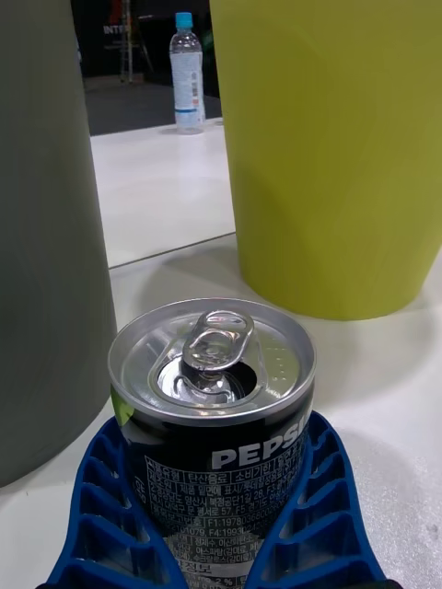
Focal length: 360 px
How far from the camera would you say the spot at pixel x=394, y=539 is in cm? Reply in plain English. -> The depth is 14.9cm.
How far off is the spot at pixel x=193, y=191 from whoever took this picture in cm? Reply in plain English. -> Close to 49.0cm.
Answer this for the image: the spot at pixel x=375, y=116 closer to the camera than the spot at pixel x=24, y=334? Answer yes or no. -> no
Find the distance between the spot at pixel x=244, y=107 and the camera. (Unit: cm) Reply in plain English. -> Somewhere near 20.7cm.
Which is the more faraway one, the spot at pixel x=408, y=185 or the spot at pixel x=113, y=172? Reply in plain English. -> The spot at pixel x=113, y=172.
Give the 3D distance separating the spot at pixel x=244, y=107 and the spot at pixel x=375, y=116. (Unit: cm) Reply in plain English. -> Around 7.3cm.
